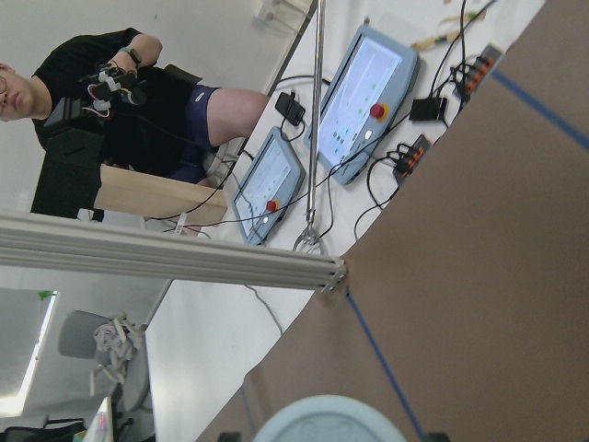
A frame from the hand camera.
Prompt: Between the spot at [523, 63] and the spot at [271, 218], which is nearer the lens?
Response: spot at [523, 63]

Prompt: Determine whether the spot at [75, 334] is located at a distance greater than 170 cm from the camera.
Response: yes

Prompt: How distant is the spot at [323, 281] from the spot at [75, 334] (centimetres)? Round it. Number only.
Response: 269

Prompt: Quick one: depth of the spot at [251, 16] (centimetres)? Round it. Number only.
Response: 229

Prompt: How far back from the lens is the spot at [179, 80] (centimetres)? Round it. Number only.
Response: 156

